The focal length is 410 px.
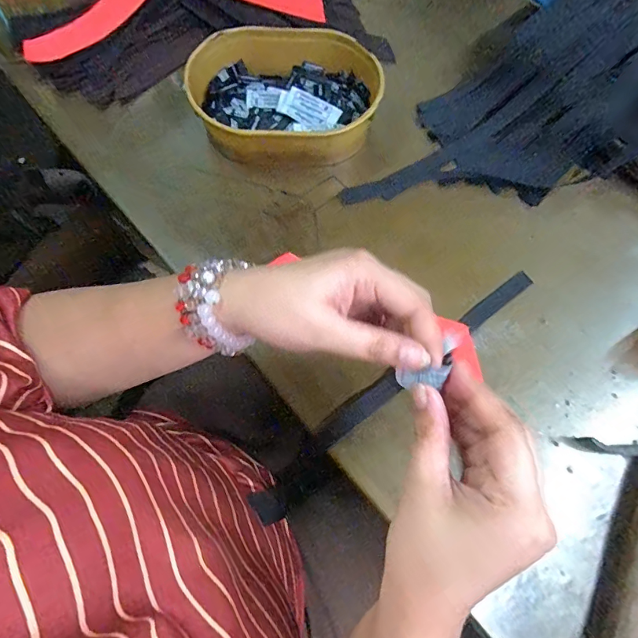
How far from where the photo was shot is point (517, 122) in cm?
42.6

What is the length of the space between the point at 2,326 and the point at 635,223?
1.842 ft

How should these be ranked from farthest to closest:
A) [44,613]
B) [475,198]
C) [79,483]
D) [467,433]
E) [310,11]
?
[310,11]
[475,198]
[467,433]
[79,483]
[44,613]

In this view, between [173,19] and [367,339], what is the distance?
44.8 centimetres

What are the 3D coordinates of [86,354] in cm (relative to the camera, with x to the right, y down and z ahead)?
(-15.7, 2.4, 27.6)

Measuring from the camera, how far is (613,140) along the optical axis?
15.93 inches

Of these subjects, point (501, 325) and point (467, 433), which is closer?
point (467, 433)

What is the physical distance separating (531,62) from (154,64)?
1.328 ft

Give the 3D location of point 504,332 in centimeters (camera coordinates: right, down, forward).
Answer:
(17.6, 1.3, 38.6)

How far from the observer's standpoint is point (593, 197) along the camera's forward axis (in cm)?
41.7

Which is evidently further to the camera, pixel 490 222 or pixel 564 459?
pixel 490 222

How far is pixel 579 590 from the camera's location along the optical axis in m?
0.32

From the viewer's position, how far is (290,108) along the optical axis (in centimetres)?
42.2

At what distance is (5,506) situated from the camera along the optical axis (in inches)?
6.67

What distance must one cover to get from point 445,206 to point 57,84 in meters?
0.43

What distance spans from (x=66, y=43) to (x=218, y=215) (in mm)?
226

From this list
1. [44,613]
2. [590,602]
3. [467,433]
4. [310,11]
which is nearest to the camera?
[44,613]

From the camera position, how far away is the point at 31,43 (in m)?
0.41

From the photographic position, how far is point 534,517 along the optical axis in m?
0.17

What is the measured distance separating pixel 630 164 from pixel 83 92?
57.1cm

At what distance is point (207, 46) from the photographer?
394 millimetres

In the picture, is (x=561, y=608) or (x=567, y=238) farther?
(x=567, y=238)

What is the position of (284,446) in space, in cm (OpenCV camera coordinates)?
(-4.0, 15.0, 47.9)
